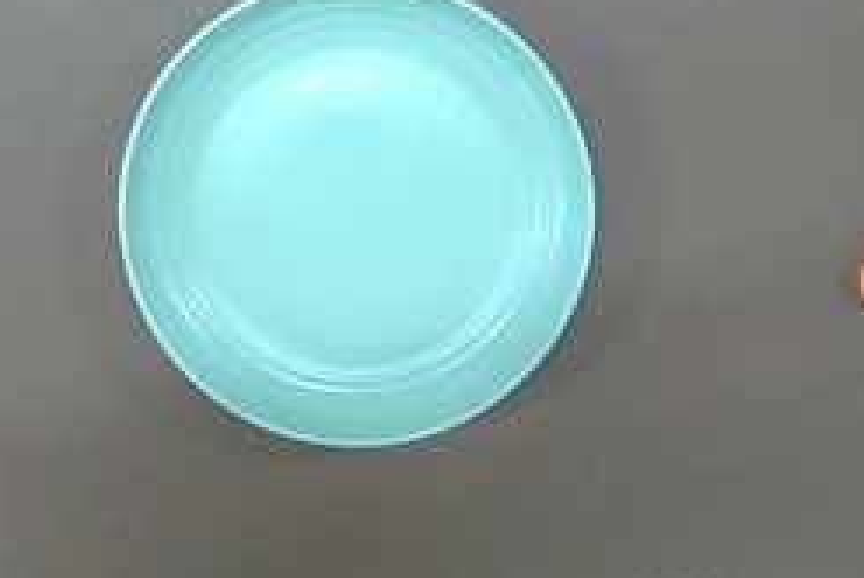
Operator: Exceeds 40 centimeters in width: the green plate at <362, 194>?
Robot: no
